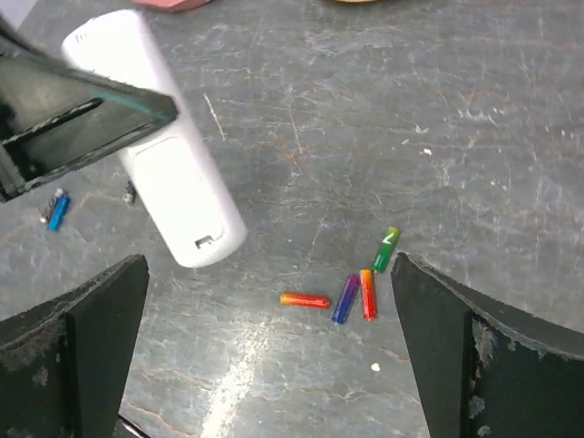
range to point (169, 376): 16 in.
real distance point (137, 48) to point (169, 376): 12 in.
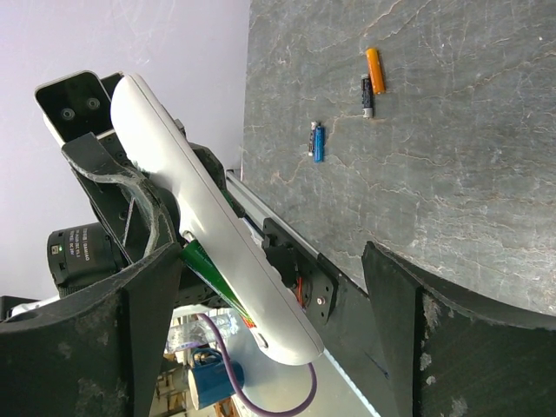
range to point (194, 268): 6 in.
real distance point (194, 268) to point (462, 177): 9 in.
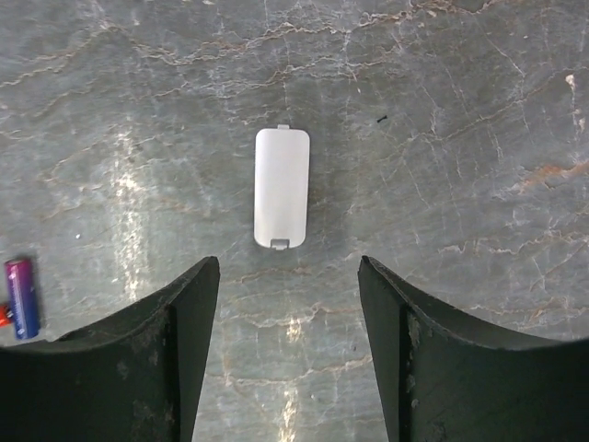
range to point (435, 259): 8 in.
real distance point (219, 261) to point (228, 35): 4 in.
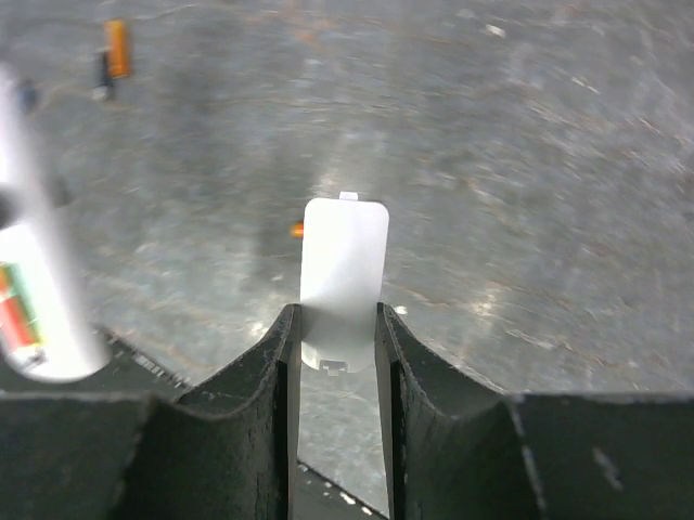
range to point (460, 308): 12 in.
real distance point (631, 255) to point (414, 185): 6 in.
